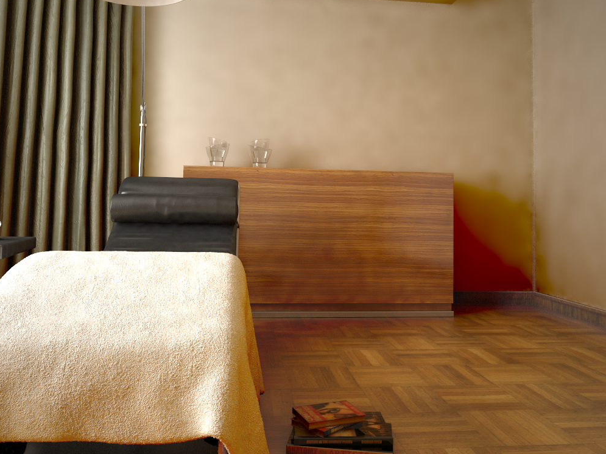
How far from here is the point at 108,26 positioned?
324cm

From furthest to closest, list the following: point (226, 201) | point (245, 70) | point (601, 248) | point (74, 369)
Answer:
point (245, 70)
point (601, 248)
point (226, 201)
point (74, 369)

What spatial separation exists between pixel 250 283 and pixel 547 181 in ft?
7.13

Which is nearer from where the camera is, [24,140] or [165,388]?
[165,388]

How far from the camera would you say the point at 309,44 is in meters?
3.68

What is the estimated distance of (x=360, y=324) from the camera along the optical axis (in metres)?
3.13

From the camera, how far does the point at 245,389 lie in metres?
1.19

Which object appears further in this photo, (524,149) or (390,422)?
(524,149)

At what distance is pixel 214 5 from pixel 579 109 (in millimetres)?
2505

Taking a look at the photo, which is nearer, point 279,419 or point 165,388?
point 165,388

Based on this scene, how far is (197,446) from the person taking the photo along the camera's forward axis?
1514 millimetres

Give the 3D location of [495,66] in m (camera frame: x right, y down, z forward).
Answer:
(1.41, -1.18, 3.85)

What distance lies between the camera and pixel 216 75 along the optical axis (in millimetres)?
3615

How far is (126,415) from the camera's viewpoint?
1102 mm

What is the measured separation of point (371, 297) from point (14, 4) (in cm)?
261

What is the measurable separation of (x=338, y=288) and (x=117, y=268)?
2.03 metres

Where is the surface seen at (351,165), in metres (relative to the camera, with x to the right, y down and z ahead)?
(0.34, -0.43, 3.74)

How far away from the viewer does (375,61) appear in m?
3.74

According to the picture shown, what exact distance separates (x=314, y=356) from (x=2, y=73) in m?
2.15

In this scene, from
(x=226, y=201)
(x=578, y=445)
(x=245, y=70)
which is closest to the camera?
(x=578, y=445)

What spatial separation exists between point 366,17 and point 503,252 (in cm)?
195

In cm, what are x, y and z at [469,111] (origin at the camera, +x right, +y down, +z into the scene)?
(120, -84, 383)

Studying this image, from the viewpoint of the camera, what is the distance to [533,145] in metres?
3.89
